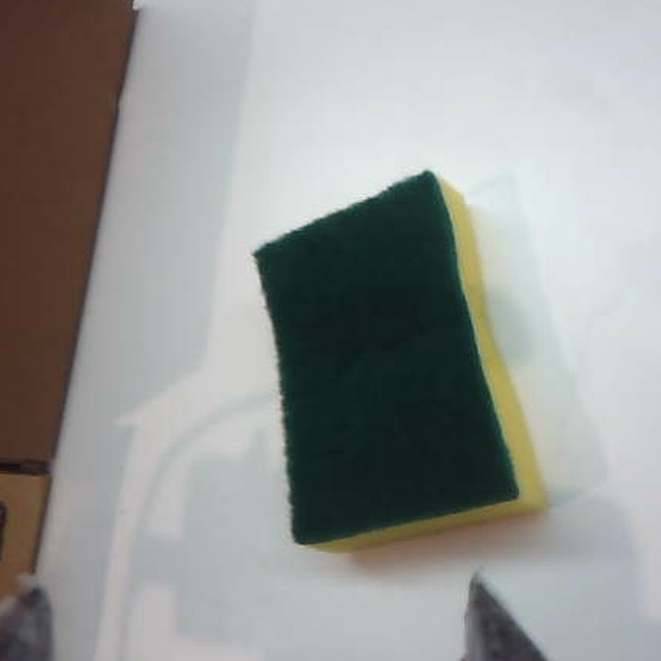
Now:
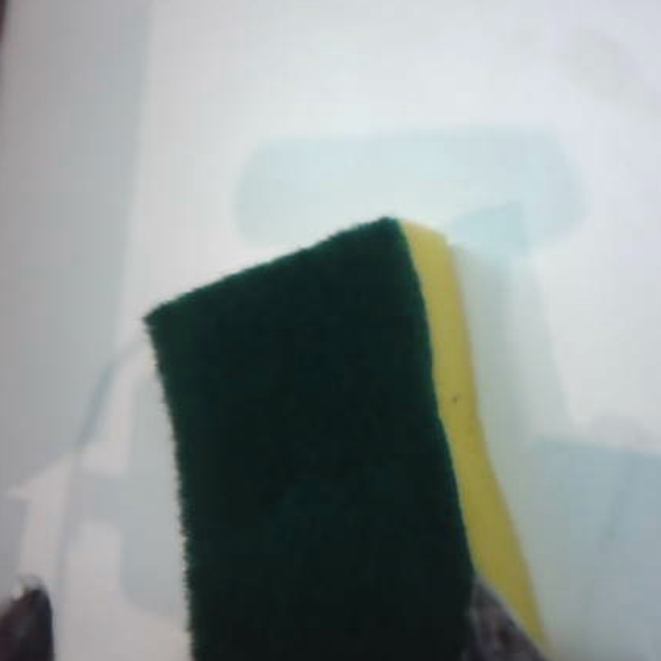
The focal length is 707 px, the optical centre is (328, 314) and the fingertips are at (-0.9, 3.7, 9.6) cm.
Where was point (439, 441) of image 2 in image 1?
[464, 313]
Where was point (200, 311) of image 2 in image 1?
[295, 243]
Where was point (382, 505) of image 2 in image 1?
[424, 357]
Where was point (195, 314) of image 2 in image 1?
[292, 246]
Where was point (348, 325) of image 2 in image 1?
[400, 241]
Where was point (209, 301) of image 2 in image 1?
[302, 237]
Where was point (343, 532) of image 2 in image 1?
[397, 378]
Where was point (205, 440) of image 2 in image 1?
[297, 329]
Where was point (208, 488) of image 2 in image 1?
[299, 362]
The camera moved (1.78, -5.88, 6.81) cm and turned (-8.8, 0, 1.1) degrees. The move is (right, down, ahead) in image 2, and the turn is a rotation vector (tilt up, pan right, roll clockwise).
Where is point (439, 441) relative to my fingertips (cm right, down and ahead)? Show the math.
In image 1: (464, 313)
Lens distortion: small
With the camera's turn undone = (464, 313) rotated by (8.8, 0, -1.1) degrees = (465, 201)
Disparity in y = 201 - 441 = -240 px
Pixels from centre = 201 - 314 = -113 px
Depth = (focal length * move down - pixels from centre * move ahead) / disparity = (707 * (-5.88) - (-113) * 6.81) / (-240) = (-4157.16 - (-769.53)) / (-240) = -3387.63 / (-240) = 14.1 cm
Right of the camera = (x - centre x) * depth / focal length = (439 - 328) * 14.1 / 707 = 2.2 cm
Down from the camera = (y - centre y) * depth / focal length = (441 - 314) * 14.1 / 707 = 2.5 cm
Offset = (right, down, depth) - fingertips = (2.2, 2.5, 14.1) - (-0.9, 3.7, 9.6) = (3.1, -1.2, 4.5) cm
Would the fingertips close on that exact spot? no
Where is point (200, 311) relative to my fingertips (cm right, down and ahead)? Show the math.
In image 1: (295, 243)
Lens distortion: small
With the camera's turn undone = (295, 243) rotated by (8.8, 0, -1.1) degrees = (292, 131)
Disparity in y = 131 - 311 = -180 px
Pixels from centre = 131 - 314 = -183 px
Depth = (focal length * move down - pixels from centre * move ahead) / disparity = (707 * (-5.88) - (-183) * 6.81) / (-180) = (-4157.16 - (-1246.23)) / (-180) = -2910.93 / (-180) = 16.2 cm
Right of the camera = (x - centre x) * depth / focal length = (200 - 328) * 16.2 / 707 = -2.9 cm
Down from the camera = (y - centre y) * depth / focal length = (311 - 314) * 16.2 / 707 = -0.1 cm
Offset = (right, down, depth) - fingertips = (-2.9, -0.1, 16.2) - (-0.9, 3.7, 9.6) = (-2.0, -3.8, 6.6) cm
Would the fingertips close on that exact spot? no
